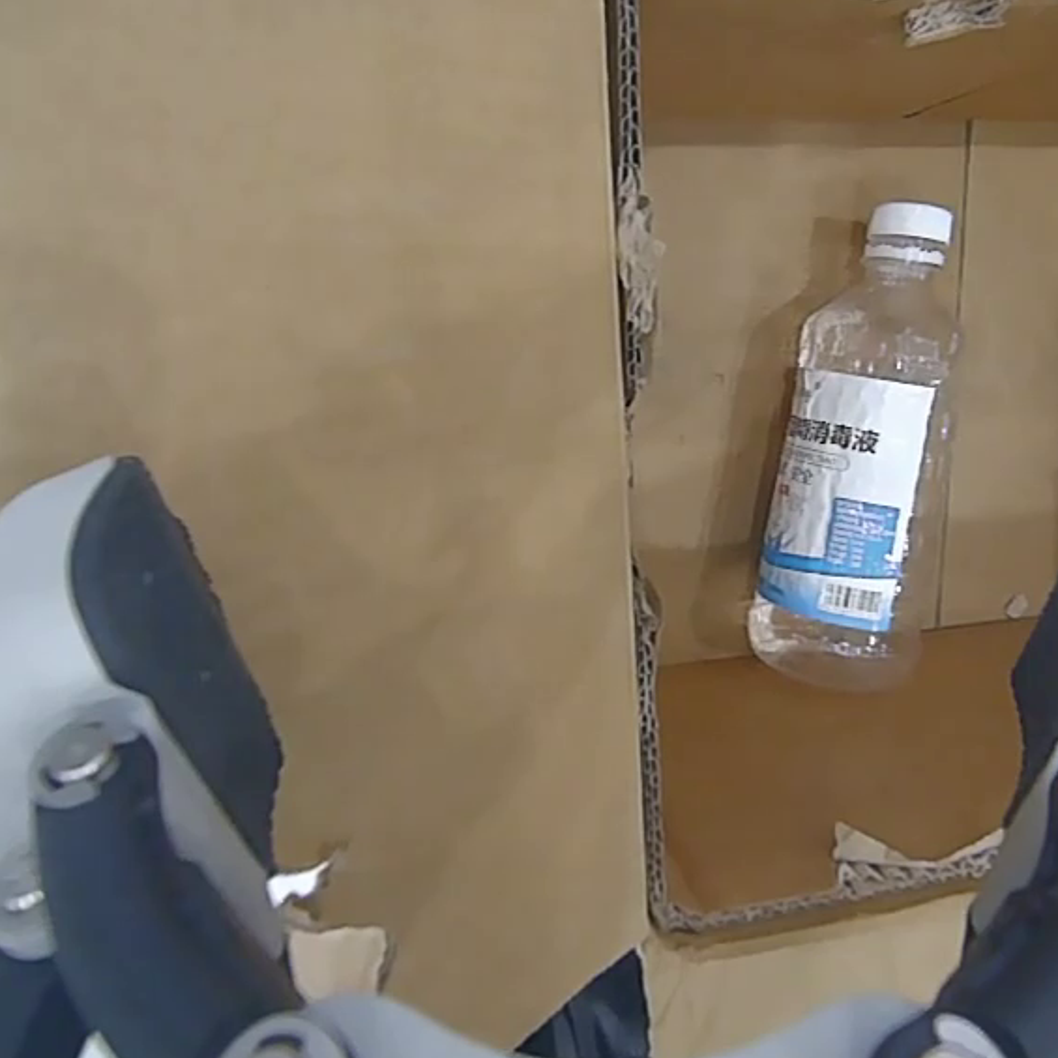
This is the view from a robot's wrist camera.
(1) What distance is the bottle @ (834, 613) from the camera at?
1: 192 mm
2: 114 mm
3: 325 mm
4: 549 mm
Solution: 3
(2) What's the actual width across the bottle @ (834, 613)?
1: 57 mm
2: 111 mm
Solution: 1
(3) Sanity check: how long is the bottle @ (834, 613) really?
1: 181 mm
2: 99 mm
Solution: 1
